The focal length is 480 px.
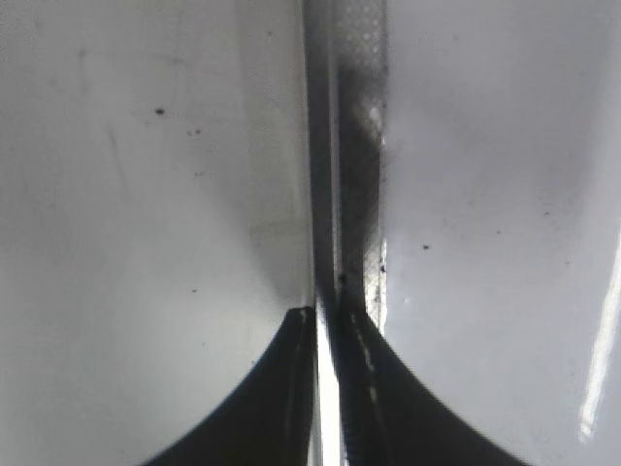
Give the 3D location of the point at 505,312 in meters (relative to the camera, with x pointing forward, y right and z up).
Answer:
(0.124, 0.050, -0.025)

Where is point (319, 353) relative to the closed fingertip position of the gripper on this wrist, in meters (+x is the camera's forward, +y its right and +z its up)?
(0.006, 0.000, -0.001)

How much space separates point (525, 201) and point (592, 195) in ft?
0.052

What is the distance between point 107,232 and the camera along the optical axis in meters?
0.109

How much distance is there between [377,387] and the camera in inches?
3.18

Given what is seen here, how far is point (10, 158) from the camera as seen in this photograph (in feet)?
0.333

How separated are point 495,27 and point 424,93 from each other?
0.018 metres

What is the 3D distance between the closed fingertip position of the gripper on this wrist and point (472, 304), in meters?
0.041

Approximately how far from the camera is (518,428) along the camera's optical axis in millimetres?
140

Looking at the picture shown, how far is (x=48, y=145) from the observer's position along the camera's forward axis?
0.101 metres

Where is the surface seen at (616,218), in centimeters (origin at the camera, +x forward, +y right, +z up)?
(11.6, 7.3, 0.0)

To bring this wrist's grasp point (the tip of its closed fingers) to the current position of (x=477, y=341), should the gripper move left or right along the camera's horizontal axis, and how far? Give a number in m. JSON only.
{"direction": "right", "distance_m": 0.041}

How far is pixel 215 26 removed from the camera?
0.308 ft

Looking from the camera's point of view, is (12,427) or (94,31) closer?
(94,31)

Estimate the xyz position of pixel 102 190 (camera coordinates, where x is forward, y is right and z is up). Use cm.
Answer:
(10.6, -4.6, 0.6)

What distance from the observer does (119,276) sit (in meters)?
0.113

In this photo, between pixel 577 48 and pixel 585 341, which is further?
pixel 585 341

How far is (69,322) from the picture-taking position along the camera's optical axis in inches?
4.63

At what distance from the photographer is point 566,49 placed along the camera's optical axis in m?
0.100

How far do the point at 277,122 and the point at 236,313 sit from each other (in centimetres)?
5.0

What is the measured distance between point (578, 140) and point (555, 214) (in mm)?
18

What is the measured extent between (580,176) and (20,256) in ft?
0.425

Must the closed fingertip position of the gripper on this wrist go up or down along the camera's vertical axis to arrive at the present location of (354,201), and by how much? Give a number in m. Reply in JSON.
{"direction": "up", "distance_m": 0.039}

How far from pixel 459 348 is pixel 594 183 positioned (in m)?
0.052
